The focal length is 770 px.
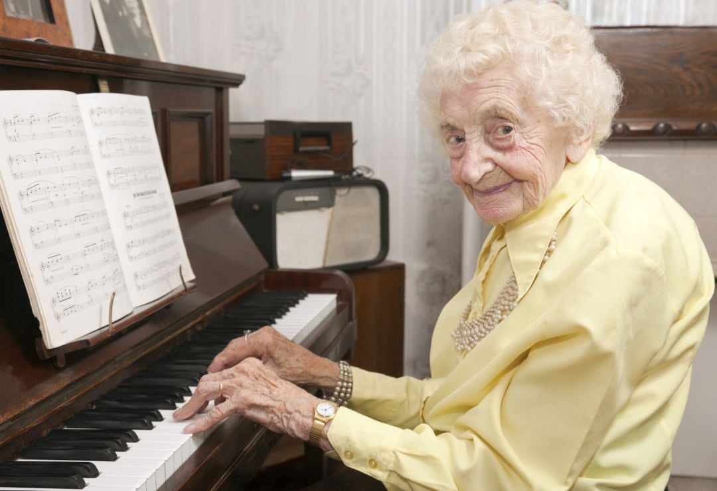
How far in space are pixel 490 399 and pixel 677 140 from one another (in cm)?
162

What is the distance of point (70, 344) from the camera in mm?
1304

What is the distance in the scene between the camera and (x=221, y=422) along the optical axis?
4.50 ft

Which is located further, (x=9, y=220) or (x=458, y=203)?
(x=458, y=203)

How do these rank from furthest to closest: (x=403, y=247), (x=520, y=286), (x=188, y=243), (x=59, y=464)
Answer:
(x=403, y=247) → (x=188, y=243) → (x=520, y=286) → (x=59, y=464)

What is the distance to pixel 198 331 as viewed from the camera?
6.19ft

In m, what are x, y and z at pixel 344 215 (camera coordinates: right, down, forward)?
(-0.05, -0.11, 2.96)

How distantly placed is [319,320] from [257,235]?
66cm

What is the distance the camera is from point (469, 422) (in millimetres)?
1298

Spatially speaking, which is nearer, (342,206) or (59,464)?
(59,464)

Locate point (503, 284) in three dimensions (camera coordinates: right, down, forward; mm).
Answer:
(275, 75, 1459)

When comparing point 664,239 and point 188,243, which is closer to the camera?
point 664,239

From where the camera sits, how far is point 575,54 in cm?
136

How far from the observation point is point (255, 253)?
232 cm

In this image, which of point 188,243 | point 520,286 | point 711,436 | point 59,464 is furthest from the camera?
point 711,436

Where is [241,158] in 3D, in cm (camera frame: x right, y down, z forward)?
(-44, -33, 289)

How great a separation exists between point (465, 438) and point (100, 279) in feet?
2.34

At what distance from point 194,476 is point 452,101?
0.79m

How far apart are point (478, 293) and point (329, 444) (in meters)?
0.44

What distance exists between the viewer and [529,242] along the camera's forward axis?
1.39 metres

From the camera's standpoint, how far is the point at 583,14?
9.70 ft

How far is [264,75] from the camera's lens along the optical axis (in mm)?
3484

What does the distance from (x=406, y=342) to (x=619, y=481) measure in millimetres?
2288
